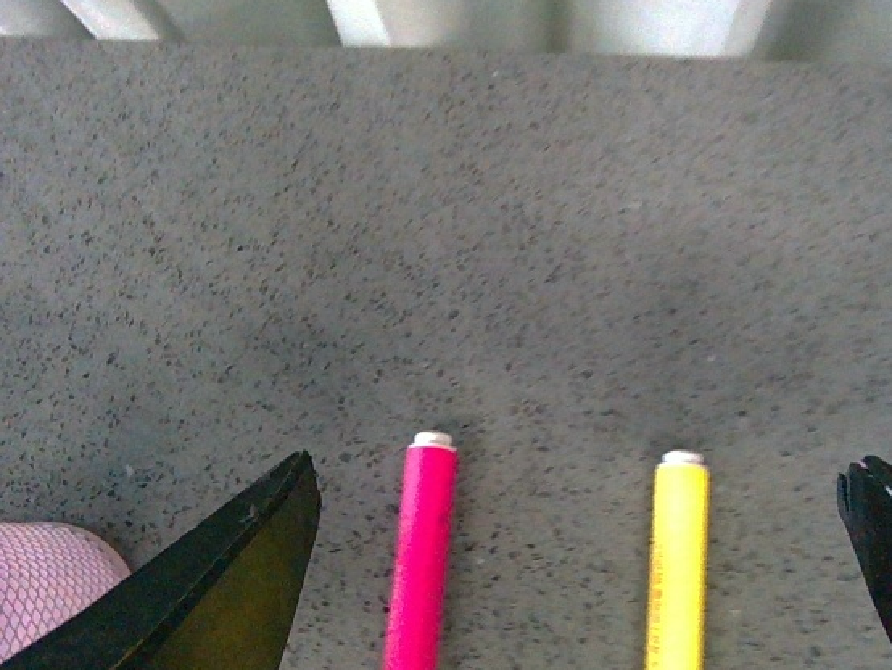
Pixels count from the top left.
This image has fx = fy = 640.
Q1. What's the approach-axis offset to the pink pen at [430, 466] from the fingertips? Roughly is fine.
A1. 0.08 metres

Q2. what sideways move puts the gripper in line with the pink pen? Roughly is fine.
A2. Left by 0.03 metres

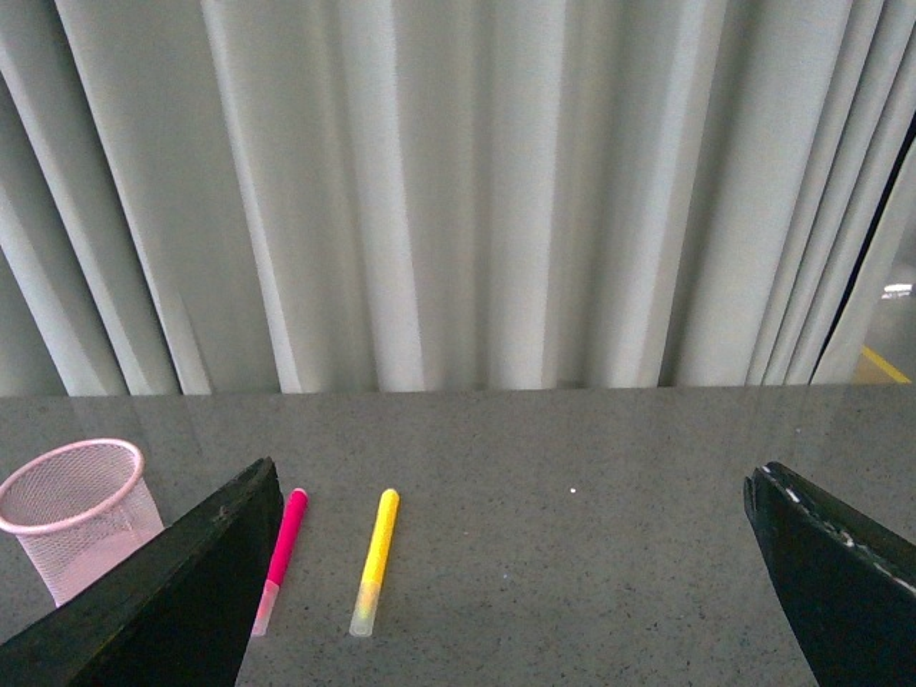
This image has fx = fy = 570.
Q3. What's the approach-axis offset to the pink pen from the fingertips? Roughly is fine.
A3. 0.28 metres

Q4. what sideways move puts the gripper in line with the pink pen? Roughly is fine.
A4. Left by 0.15 metres

